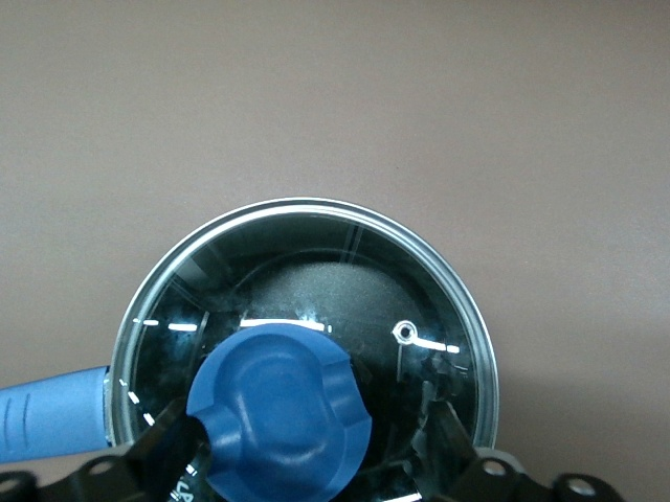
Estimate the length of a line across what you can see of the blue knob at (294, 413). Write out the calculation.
Real size ≈ 5.8 cm
Endpoints: (187, 413), (366, 413)
Size in the image = 366 − 187 = 179 px
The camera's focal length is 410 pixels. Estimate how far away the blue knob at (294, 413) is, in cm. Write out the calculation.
Distance from the camera = focal length × real size ÷ size in the image = 410 × 5.8 ÷ 179 = 13.3 cm
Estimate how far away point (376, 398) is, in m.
0.207
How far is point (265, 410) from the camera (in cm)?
13.2
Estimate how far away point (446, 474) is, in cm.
12.3
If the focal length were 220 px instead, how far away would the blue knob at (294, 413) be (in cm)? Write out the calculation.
Distance from the camera = focal length × real size ÷ size in the image = 220 × 5.8 ÷ 179 = 7.1 cm
